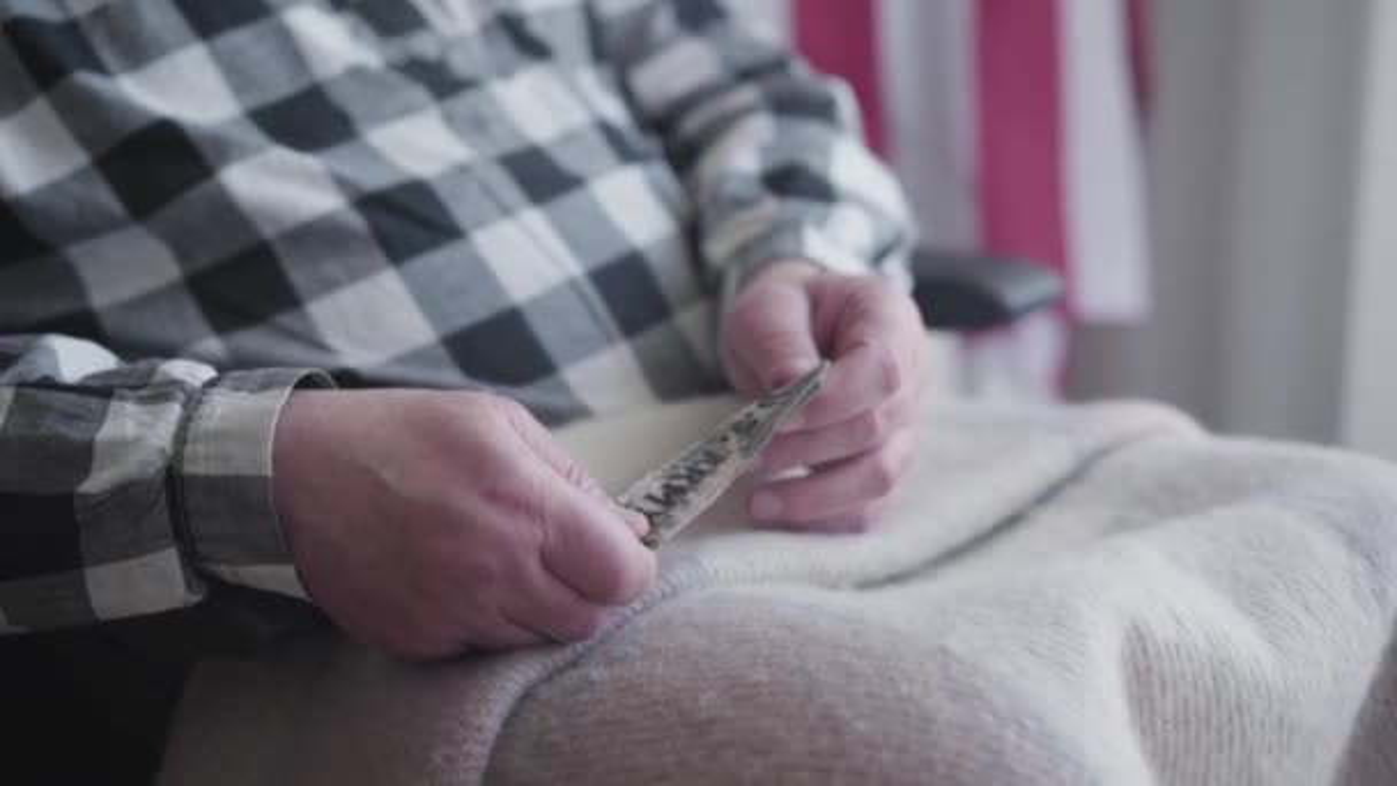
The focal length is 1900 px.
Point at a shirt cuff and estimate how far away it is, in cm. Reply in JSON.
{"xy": [237, 479], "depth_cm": 65.6}
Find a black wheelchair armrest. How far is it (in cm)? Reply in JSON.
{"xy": [977, 288], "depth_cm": 100.8}
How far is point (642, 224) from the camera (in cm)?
92.1
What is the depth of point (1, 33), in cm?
76.2
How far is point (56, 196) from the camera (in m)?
0.76
